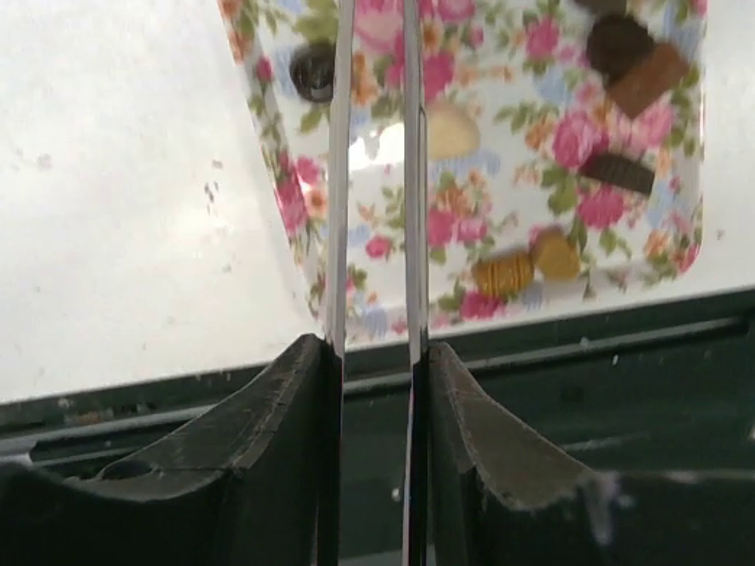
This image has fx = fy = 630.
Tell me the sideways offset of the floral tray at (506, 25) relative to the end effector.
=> 2.1 inches to the right
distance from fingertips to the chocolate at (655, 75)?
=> around 8.7 inches
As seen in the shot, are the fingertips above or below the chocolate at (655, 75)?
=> below
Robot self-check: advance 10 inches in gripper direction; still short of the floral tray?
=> no
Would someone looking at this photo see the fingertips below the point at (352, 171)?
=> yes
